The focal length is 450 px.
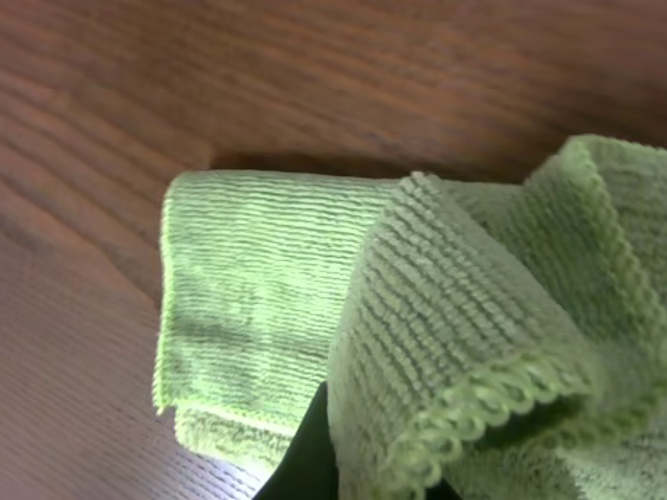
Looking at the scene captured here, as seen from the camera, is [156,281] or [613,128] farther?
[156,281]

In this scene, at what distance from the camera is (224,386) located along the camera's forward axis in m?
0.160

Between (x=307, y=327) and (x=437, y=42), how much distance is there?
0.338 ft

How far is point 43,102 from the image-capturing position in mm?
194

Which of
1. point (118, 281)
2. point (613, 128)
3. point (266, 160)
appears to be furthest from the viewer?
point (118, 281)

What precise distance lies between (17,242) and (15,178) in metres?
0.028

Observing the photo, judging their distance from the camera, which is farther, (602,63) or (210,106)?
(210,106)

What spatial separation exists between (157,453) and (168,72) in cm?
15.3

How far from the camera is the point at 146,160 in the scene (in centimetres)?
18.1

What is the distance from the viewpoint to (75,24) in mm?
188

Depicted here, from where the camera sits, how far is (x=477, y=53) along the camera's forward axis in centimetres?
14.3

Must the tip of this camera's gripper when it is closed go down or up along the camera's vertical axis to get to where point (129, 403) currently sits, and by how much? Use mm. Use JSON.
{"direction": "down", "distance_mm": 29}

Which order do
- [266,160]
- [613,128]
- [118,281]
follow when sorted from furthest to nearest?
[118,281] → [266,160] → [613,128]

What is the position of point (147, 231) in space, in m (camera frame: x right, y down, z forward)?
(-0.074, -0.008, 0.182)

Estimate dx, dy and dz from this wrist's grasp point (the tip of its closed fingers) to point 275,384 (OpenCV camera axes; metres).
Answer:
(-0.023, 0.011, 0.060)

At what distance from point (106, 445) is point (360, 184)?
15.7 cm

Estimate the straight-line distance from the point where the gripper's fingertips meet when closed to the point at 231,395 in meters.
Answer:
0.077

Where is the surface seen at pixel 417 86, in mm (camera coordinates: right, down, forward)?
(28, -54, 149)

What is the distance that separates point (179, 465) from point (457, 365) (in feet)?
0.532

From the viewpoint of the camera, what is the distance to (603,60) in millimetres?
132

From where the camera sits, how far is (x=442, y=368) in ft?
0.204

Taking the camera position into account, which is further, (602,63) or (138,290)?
(138,290)

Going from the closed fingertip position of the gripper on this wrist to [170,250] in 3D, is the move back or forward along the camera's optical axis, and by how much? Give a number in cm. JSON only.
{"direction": "forward", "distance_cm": 6.6}

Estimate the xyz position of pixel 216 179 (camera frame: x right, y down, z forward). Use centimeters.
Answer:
(-4.0, -2.4, 15.5)

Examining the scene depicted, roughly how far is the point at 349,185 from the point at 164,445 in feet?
0.431

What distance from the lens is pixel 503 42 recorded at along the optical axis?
0.140m

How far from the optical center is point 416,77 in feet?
0.488
